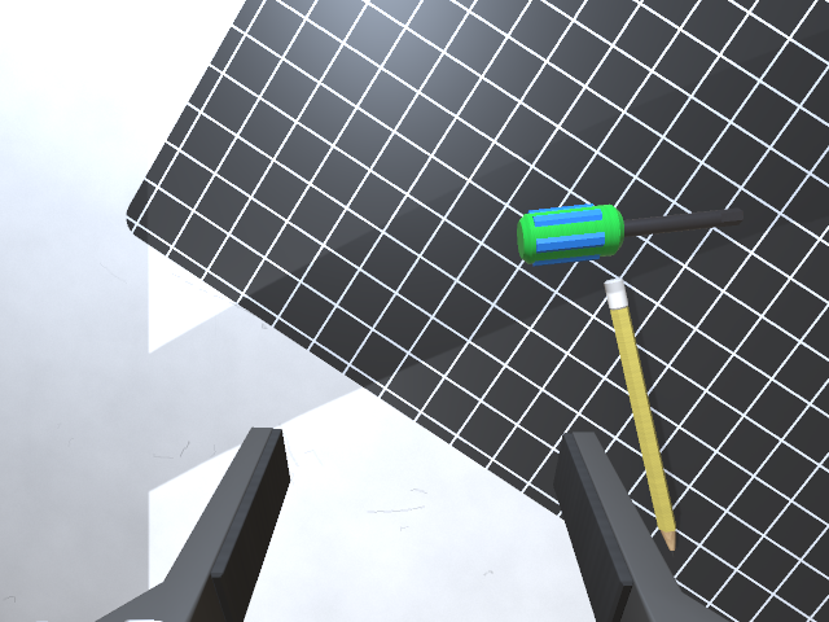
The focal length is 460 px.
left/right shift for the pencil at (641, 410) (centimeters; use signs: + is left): -10.7
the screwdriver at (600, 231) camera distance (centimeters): 20.2
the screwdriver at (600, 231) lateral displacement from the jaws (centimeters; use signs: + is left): -7.8
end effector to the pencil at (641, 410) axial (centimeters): 9.2
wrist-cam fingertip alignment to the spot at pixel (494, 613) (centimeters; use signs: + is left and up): (-4.0, -17.0)
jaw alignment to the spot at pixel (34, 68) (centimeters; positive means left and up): (20.4, 9.0)
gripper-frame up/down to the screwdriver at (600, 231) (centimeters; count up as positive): 2.5
